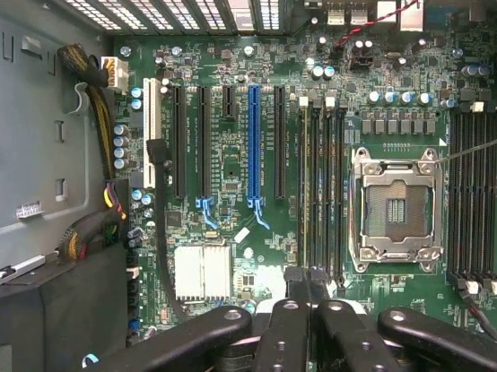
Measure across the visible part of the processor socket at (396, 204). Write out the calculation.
Real span: about 8.5 cm
Endpoints: (396, 160), (396, 262)
Span in the image = 262 - 160 = 102 px
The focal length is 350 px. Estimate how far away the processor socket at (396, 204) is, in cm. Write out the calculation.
Depth = focal length * real span / span in the image = 350 * 8.5 / 102 = 29.2 cm
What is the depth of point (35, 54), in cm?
20.9
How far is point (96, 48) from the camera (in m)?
0.278
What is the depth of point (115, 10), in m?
0.240
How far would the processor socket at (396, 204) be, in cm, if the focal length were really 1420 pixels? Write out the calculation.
Depth = focal length * real span / span in the image = 1420 * 8.5 / 102 = 118.3 cm
